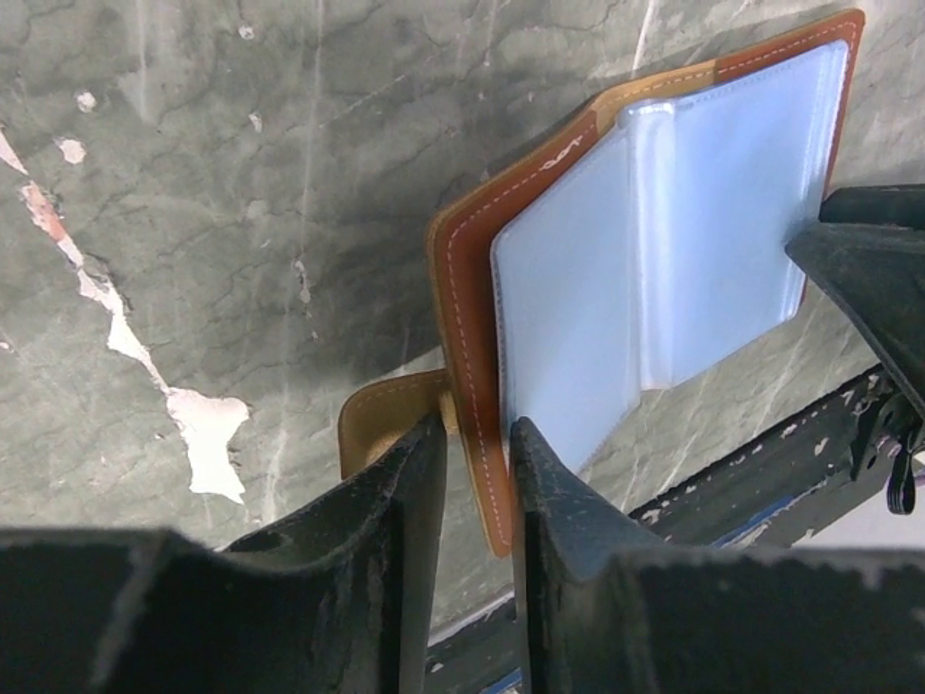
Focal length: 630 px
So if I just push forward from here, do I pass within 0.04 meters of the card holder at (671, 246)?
No.
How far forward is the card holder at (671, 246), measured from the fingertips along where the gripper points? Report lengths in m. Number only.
0.05
